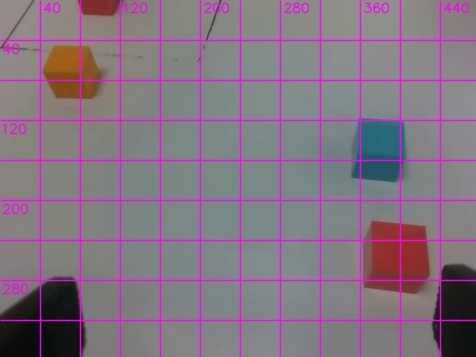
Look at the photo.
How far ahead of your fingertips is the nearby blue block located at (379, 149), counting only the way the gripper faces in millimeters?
273 millimeters
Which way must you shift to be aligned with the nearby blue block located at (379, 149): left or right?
Right
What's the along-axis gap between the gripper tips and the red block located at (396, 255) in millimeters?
187 millimeters
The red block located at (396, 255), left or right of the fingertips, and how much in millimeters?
Right 119 millimeters
